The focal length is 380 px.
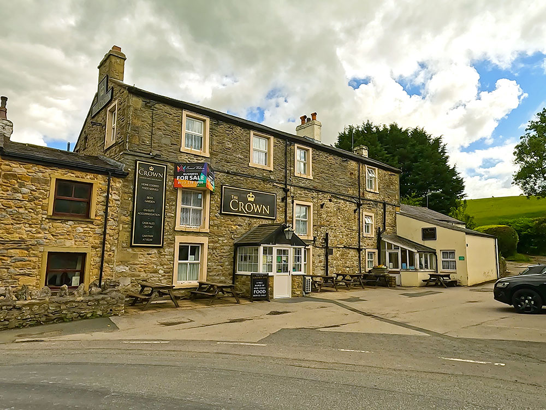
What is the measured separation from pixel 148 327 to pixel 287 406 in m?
6.35

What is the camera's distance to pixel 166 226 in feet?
46.6

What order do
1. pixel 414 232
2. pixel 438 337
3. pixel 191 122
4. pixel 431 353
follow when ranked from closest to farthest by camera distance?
1. pixel 431 353
2. pixel 438 337
3. pixel 191 122
4. pixel 414 232

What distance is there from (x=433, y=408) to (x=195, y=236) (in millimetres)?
11728

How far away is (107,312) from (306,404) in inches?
330

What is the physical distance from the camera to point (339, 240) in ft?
69.3

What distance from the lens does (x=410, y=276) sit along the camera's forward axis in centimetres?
2238

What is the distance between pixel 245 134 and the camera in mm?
17328

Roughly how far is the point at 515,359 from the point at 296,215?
42.7 feet

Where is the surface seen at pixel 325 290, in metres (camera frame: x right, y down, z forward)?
(2.60, 4.26, 18.72)

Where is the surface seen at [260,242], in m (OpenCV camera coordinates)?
(-0.52, 1.50, 15.08)

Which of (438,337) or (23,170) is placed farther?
(23,170)

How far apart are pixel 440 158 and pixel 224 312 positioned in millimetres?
37491

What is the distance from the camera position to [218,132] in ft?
53.8

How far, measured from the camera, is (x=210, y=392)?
4.75m

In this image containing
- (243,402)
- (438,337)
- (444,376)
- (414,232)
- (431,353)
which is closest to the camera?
(243,402)

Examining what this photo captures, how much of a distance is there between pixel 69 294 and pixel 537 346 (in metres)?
11.4

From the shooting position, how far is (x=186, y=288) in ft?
47.2

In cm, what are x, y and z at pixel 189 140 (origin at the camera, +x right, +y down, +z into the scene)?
(-348, -268, 1557)

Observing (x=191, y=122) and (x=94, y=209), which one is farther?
(x=191, y=122)

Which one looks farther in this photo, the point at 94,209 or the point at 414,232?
the point at 414,232

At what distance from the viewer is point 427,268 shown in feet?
76.8

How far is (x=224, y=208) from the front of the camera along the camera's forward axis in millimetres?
15930
